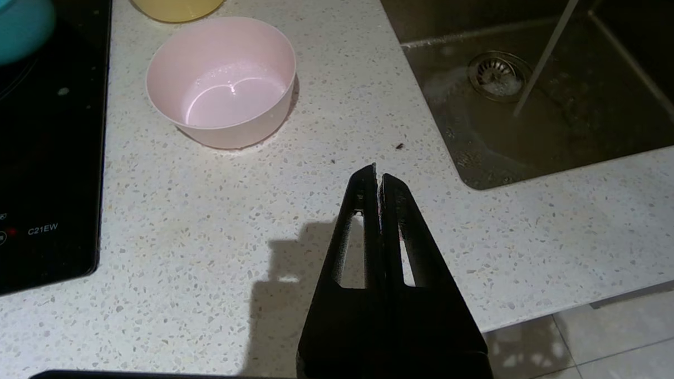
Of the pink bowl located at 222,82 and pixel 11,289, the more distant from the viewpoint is the pink bowl located at 222,82.
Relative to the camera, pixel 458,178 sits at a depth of twenty-nine centimetres.
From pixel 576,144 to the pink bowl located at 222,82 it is fifty-four centimetres.
